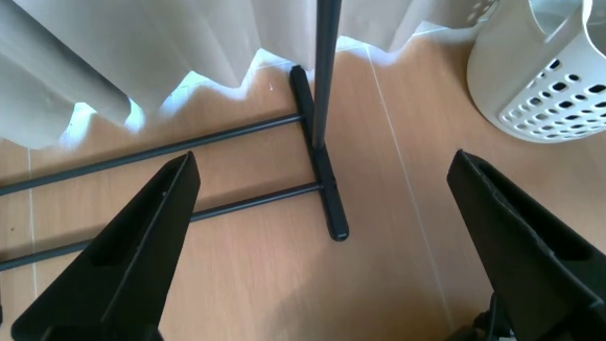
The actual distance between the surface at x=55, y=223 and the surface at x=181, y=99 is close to 40 cm.
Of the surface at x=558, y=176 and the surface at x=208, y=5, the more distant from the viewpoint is the surface at x=558, y=176.
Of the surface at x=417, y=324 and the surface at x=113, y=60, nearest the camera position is the surface at x=113, y=60.
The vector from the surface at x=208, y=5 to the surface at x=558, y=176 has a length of 80 cm.
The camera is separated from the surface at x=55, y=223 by 76 cm.
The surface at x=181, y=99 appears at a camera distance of 83 cm.
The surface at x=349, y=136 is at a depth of 80 cm.
